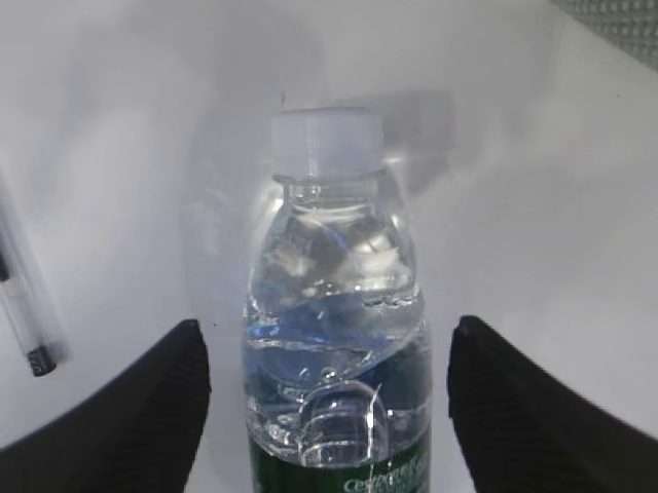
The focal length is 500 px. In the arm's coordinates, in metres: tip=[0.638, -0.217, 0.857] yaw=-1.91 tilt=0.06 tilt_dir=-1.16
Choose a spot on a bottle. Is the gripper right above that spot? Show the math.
Bottle: at (336, 348)
Spot straight below the gripper: (315, 230)
Error right in the picture ≈ 0.004 m
Error up in the picture ≈ -0.014 m
Picture right, in the arm's axes = (cos(yaw), sin(yaw)) = (cos(-1.91), sin(-1.91)) = (-0.333, -0.943)
Picture up, in the arm's axes = (-sin(yaw), cos(yaw)) = (0.943, -0.333)
Move = error right * picture right + error up * picture up = 0.004 * (-0.333, -0.943) + (-0.014) * (0.943, -0.333) = (-0.015, 0.001) m
Goal = tip + move = (0.638, -0.217) + (-0.015, 0.001) = (0.623, -0.216) m
Length of the move = sqrt((-0.015)^2 + 0.001^2) = 0.015 m
Lined up (within 0.02 m)? 0.015 < 0.02, so yes
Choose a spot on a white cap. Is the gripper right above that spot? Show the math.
White cap: at (327, 143)
Spot straight below the gripper: (315, 230)
Error right in the picture ≈ 0.005 m
Error up in the picture ≈ 0.030 m
Picture right, in the arm's axes = (cos(yaw), sin(yaw)) = (cos(-1.91), sin(-1.91)) = (-0.333, -0.943)
Picture up, in the arm's axes = (-sin(yaw), cos(yaw)) = (0.943, -0.333)
Move = error right * picture right + error up * picture up = 0.005 * (-0.333, -0.943) + 0.030 * (0.943, -0.333) = (0.027, -0.015) m
Goal = tip + move = (0.638, -0.217) + (0.027, -0.015) = (0.665, -0.232) m
Length of the move = sqrt(0.027^2 + (-0.015)^2) = 0.031 m
Lined up (within 0.02 m)? 0.031 >= 0.02, so no
